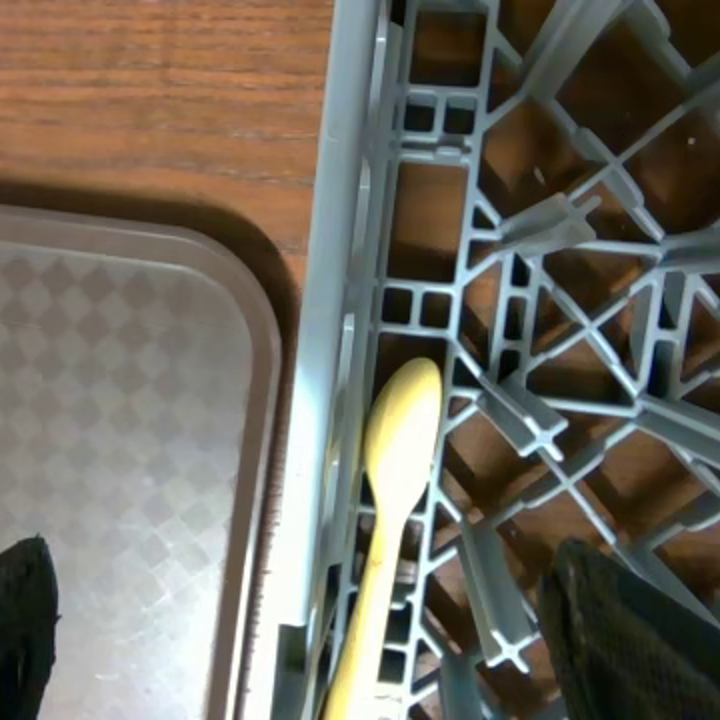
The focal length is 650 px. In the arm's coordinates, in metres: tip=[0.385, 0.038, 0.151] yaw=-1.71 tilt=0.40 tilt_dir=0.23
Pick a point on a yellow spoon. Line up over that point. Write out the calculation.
Yellow spoon: pixel (403, 429)
Going straight down, the gripper lands at: (331, 486)
Offset right in the image ≈ 0.018 m
Offset up in the image ≈ 0.003 m
Image right, in the arm's axes = (cos(yaw), sin(yaw)) = (cos(-1.71), sin(-1.71)) = (-0.139, -0.990)
Image up, in the arm's axes = (-sin(yaw), cos(yaw)) = (0.990, -0.139)
Move = offset right · image right + offset up · image up = 0.018 · (-0.139, -0.990) + 0.003 · (0.990, -0.139) = (0.000, -0.018) m
Target = tip + move = (0.385, 0.038) + (0.000, -0.018) = (0.385, 0.020) m
Length of the move = √(0.000² + (-0.018)²) = 0.018 m
Lined up before moving (within 0.02 m)? 0.018 < 0.02, so yes
